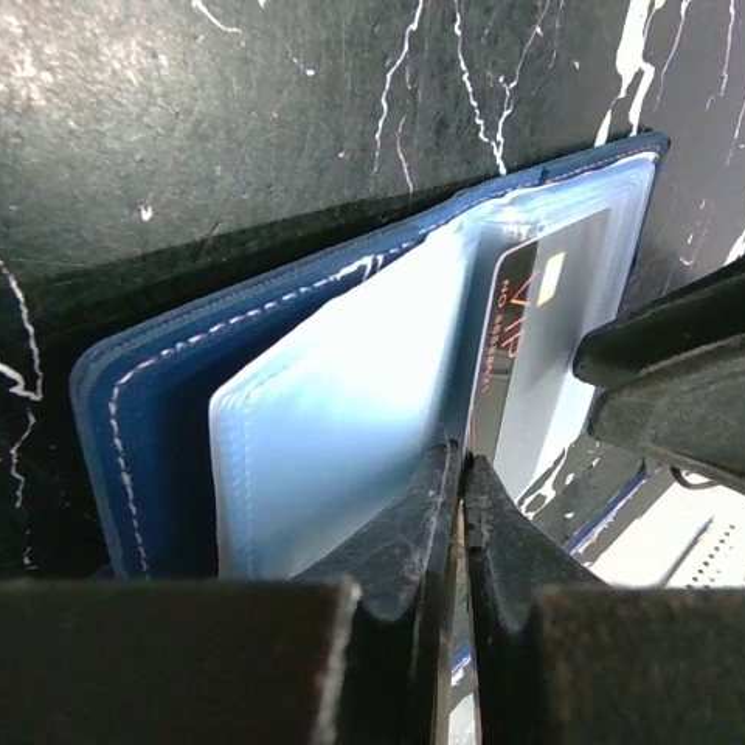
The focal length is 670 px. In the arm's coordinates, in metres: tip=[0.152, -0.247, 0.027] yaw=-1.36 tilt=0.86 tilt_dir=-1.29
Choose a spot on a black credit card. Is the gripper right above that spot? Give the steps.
Black credit card: at (530, 363)
Where the gripper would land: (410, 424)
Offset right in the picture ≈ 0.026 m
Offset up in the picture ≈ 0.010 m
Picture right, in the arm's axes = (cos(yaw), sin(yaw)) = (cos(-1.36), sin(-1.36)) = (0.209, -0.978)
Picture up, in the arm's axes = (-sin(yaw), cos(yaw)) = (0.978, 0.209)
Move = offset right × picture right + offset up × picture up = 0.026 × (0.209, -0.978) + 0.010 × (0.978, 0.209) = (0.015, -0.023) m
New position = tip + move = (0.152, -0.247) + (0.015, -0.023) = (0.167, -0.270) m
Distance to move = √(0.015² + (-0.023)²) = 0.027 m
Lined up (within 0.02 m)? 0.027 ≥ 0.02, so no
